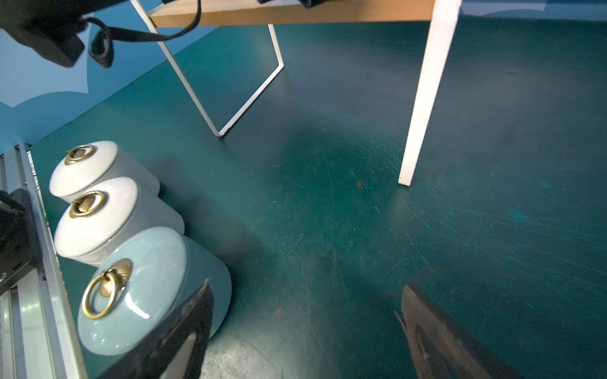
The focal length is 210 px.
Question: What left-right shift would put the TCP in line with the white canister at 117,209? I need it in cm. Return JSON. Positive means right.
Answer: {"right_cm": -16.6}

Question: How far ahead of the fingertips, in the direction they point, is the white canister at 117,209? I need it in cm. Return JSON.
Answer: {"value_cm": 9.3}

